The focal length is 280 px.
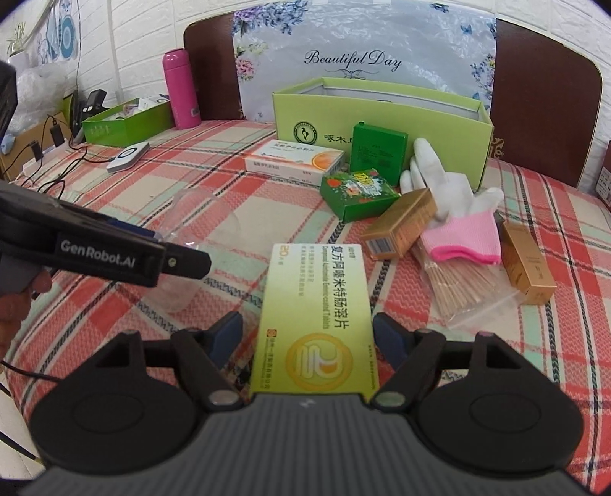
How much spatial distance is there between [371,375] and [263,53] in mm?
553

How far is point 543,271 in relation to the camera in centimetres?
17.1

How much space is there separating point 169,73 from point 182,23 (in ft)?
0.54

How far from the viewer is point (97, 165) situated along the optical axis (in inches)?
17.69

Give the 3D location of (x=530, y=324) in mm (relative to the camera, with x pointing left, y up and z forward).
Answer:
(-173, -60, 162)

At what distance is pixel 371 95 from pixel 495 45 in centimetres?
23.5

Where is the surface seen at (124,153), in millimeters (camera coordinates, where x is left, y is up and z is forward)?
(337, 174, 429)

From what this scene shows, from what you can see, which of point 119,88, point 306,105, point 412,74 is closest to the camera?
point 306,105

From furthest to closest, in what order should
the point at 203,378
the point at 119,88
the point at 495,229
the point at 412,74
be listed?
1. the point at 119,88
2. the point at 412,74
3. the point at 495,229
4. the point at 203,378

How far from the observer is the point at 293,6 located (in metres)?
0.37

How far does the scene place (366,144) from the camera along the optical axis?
0.973ft

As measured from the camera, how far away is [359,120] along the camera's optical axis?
306 millimetres

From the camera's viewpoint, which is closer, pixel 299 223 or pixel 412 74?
pixel 299 223

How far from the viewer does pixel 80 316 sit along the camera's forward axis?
18.1cm

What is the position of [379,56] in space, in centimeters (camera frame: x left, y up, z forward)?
(-11.8, 31.0, 37.5)

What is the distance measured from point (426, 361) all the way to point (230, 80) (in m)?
0.62

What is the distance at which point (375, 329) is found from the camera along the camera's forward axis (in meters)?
0.13

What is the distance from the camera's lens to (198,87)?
0.56 m

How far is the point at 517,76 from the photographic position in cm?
28.7

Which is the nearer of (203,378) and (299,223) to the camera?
(203,378)

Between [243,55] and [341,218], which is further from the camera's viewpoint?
[243,55]

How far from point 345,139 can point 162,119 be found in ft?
1.56

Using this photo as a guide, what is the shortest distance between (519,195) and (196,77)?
68.0 cm
